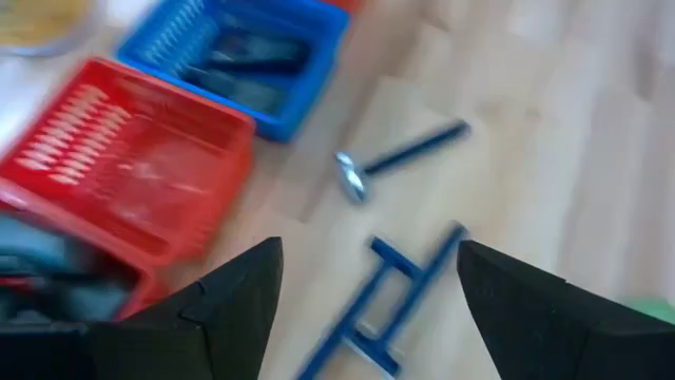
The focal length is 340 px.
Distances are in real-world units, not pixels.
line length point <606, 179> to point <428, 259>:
166mm
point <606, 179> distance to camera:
277mm
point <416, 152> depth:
280mm
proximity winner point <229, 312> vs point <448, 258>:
point <229, 312>
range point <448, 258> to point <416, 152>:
88mm
